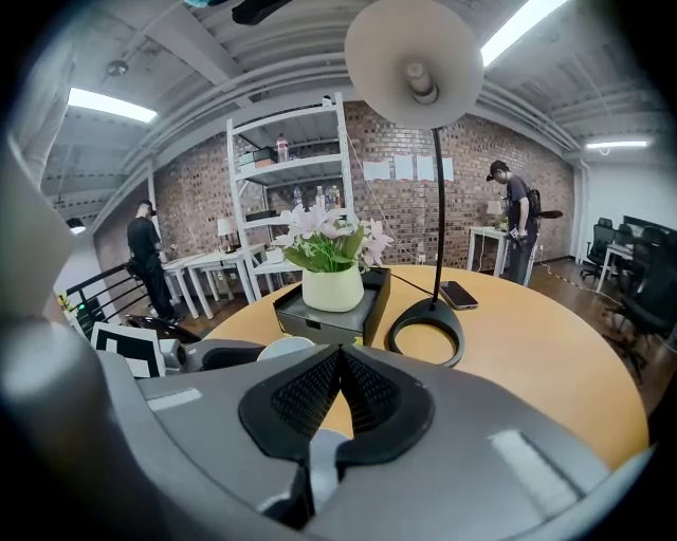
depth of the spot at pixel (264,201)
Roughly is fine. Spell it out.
Five feet
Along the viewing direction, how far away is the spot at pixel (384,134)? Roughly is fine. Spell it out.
Five feet
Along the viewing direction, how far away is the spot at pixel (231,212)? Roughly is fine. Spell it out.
Six feet
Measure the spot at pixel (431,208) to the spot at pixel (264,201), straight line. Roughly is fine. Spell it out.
Six feet
